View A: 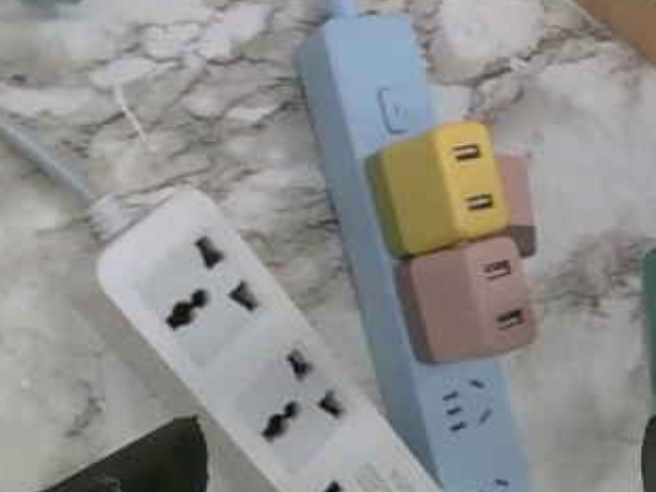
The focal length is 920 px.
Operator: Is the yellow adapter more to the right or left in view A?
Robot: right
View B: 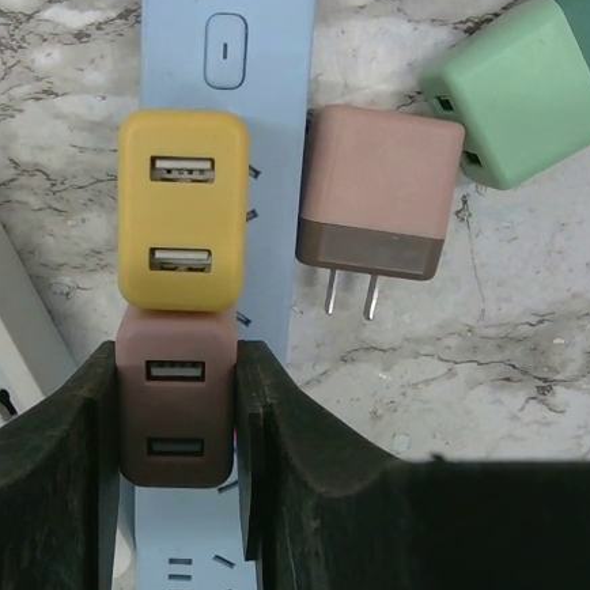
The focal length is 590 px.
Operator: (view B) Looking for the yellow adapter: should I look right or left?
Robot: left
